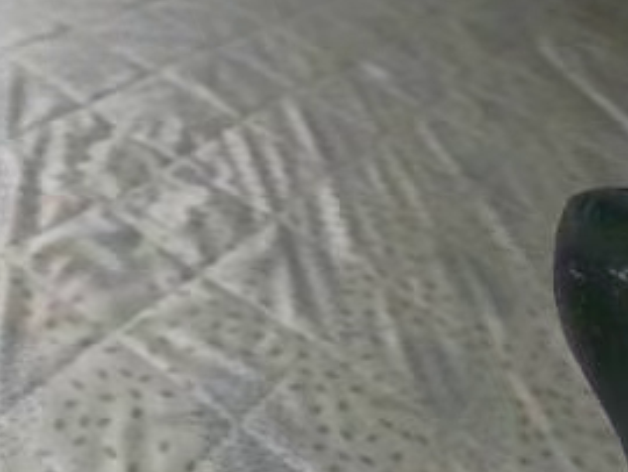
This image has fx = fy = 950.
Would the spot at pixel (x=350, y=215) be farther from the viewpoint than the spot at pixel (x=419, y=26)? Yes or no? Answer: No.
Which sits closer to the camera, the spot at pixel (x=298, y=461) or the spot at pixel (x=352, y=152), in this frame? Answer: Of the spot at pixel (x=352, y=152) and the spot at pixel (x=298, y=461), the one nearer the lens is the spot at pixel (x=298, y=461).
How far does the spot at pixel (x=98, y=126) lie from the point of view of this shot? Report lengths in mm. Answer: Measured from the camera, the spot at pixel (x=98, y=126) is 737 millimetres away.
What's the depth to the spot at pixel (x=491, y=461)? Report lengths in mm. Answer: Looking through the camera, the spot at pixel (x=491, y=461) is about 598 millimetres away.
the depth at the spot at pixel (x=538, y=433)? Report lengths in mm. Answer: The estimated depth of the spot at pixel (x=538, y=433) from the camera is 629 millimetres.
Could you work out the distance between the spot at pixel (x=419, y=26) and the spot at pixel (x=491, y=461)? Report lengths in mm. Answer: Straight-line distance, the spot at pixel (x=419, y=26) to the spot at pixel (x=491, y=461): 609 millimetres.
